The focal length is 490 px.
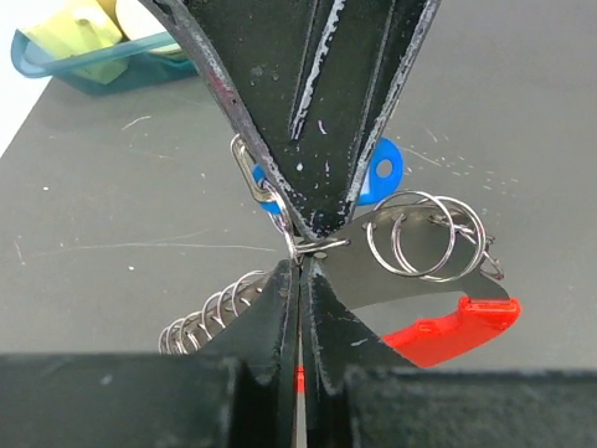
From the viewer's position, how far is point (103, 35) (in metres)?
0.516

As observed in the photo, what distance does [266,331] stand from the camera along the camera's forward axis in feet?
0.294

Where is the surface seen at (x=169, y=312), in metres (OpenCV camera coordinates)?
(-0.115, 0.078, 0.434)

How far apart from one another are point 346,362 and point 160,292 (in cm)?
39.6

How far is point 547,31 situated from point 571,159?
0.402 ft

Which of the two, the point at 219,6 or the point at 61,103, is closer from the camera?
the point at 219,6

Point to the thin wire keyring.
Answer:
(322, 246)

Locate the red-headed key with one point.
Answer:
(454, 327)

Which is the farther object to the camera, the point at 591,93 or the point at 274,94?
the point at 591,93

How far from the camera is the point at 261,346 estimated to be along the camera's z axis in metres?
0.083

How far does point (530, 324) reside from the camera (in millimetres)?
320

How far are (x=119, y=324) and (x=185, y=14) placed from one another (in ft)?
1.303

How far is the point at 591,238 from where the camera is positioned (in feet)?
1.066

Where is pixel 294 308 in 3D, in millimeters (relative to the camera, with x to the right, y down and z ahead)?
(-1, 18, 105)

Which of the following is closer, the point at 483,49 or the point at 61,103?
the point at 483,49

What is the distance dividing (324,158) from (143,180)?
0.414 meters

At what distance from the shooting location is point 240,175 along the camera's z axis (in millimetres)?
463

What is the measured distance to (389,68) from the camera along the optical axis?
0.416ft

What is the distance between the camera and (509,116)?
381 millimetres
